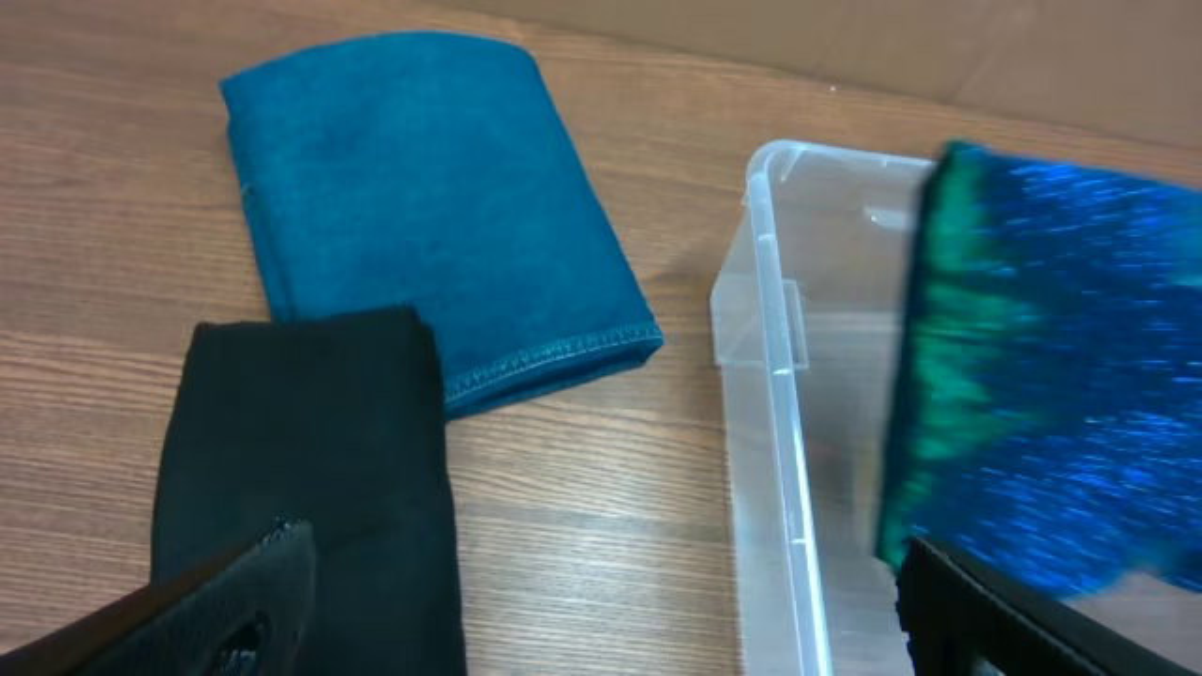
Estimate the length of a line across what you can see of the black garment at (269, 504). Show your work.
Physical span: about 14.2 cm
Opposite edges: (155, 513), (449, 490)
Span in the image = sqrt((449 - 155)^2 + (513 - 490)^2) = 295 px
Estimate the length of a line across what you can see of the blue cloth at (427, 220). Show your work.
Physical span: about 22.7 cm
Opposite edges: (260, 268), (585, 175)
Span in the image = sqrt((585 - 260)^2 + (268 - 175)^2) = 338 px
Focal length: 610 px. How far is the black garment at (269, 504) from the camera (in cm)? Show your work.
Depth = focal length * physical span / span in the image = 610 * 14.2 / 295 = 29.4 cm
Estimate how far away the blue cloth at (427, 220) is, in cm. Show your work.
Depth = focal length * physical span / span in the image = 610 * 22.7 / 338 = 41.0 cm
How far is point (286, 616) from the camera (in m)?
0.09
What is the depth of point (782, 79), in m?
0.60
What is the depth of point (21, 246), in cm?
40.2
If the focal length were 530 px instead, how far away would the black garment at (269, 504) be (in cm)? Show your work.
Depth = focal length * physical span / span in the image = 530 * 14.2 / 295 = 25.5 cm
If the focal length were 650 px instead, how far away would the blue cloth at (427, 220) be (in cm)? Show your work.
Depth = focal length * physical span / span in the image = 650 * 22.7 / 338 = 43.7 cm
